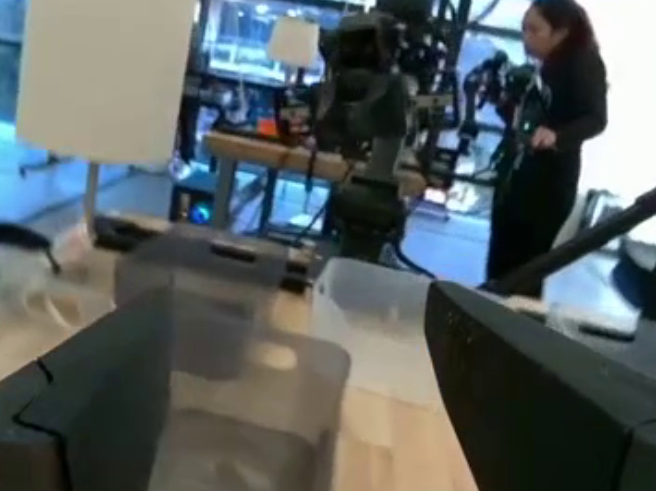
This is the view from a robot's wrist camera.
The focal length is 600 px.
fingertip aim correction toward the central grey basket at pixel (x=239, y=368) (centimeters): 1.5 left and 23.3 down
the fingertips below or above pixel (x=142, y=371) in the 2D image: above
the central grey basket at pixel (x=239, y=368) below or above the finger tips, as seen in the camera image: below
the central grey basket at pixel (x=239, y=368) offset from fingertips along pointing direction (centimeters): 31.5
